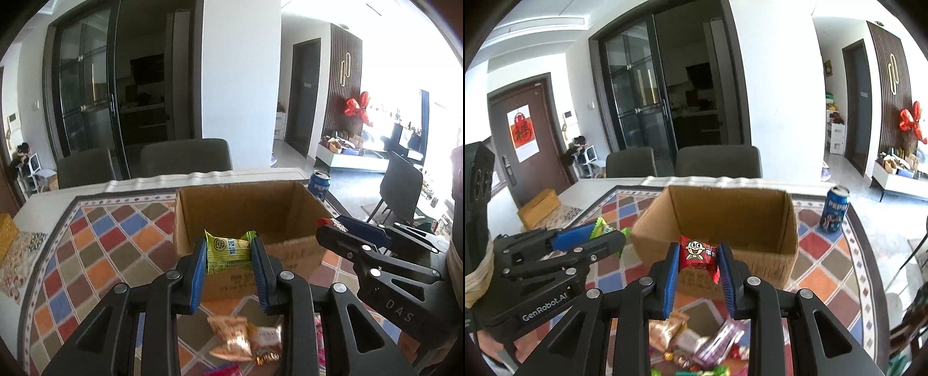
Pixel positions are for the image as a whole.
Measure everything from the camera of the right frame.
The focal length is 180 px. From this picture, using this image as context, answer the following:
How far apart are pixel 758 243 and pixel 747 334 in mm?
189

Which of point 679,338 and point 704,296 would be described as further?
point 704,296

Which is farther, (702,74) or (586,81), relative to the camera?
(702,74)

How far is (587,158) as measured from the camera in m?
1.829

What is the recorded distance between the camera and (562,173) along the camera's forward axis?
1867mm

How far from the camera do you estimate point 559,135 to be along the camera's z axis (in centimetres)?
162.3

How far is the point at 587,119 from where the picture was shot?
171.5cm

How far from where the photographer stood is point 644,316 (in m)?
0.055

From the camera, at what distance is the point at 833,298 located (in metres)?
0.219

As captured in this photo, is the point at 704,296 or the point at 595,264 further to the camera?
the point at 595,264

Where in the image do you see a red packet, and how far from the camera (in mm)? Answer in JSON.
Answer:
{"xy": [697, 253], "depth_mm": 106}

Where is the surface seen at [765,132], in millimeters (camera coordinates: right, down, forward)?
(497, -497, 1204)

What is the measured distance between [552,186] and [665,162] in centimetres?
158.4

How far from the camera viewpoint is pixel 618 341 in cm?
4.0

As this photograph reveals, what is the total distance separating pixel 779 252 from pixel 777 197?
0.110 metres

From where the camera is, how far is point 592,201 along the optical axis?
71.3 cm

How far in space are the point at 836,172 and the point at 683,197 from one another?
267.0 cm

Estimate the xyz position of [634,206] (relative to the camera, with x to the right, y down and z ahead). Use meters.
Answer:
(-0.229, 0.025, 0.610)
